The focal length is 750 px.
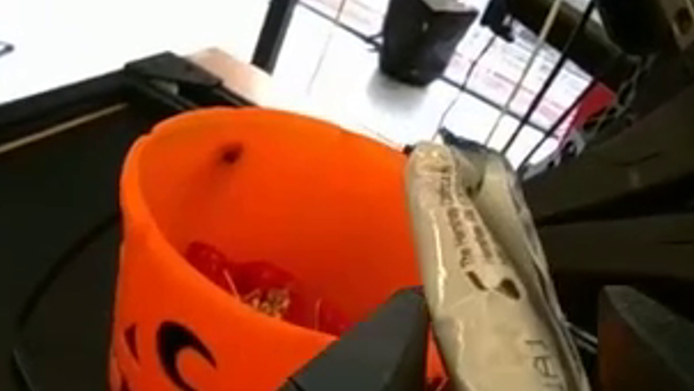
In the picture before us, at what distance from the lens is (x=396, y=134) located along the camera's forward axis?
9.104 feet

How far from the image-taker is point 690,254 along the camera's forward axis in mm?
134

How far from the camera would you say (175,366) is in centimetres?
29.6

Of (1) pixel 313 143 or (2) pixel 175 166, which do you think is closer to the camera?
(2) pixel 175 166

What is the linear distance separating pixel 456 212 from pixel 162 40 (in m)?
2.77

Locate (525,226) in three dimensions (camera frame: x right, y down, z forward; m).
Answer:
(0.028, 0.005, 0.113)

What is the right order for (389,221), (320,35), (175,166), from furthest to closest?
(320,35)
(389,221)
(175,166)

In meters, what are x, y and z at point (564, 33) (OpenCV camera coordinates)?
(0.275, -0.205, 0.916)

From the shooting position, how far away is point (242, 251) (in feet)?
1.39

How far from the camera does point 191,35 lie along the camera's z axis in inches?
113.17

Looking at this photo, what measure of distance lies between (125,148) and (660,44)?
0.45 meters

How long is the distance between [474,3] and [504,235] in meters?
3.09

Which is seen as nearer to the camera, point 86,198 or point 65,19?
point 86,198

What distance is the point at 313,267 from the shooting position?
429 mm

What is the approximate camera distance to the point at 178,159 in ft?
1.19

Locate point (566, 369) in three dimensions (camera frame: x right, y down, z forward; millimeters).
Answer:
(28, 22, 94)

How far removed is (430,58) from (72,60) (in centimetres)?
141.9

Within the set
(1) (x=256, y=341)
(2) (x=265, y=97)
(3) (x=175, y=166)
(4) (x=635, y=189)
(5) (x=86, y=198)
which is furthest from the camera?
(2) (x=265, y=97)

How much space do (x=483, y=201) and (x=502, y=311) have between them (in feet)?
0.07

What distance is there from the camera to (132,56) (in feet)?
8.40

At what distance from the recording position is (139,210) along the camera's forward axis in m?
0.29

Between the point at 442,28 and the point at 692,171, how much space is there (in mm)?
2982

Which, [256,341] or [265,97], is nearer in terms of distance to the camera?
[256,341]
